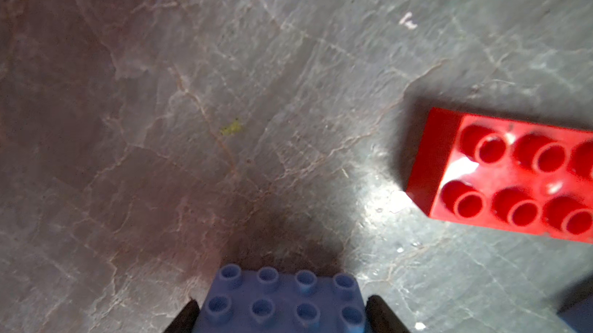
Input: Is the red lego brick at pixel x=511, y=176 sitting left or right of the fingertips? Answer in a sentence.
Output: With the gripper as reference, the red lego brick at pixel x=511, y=176 sits to the right.
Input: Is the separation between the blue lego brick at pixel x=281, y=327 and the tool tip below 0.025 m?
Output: yes
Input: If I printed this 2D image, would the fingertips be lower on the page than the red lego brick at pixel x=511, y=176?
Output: Yes.
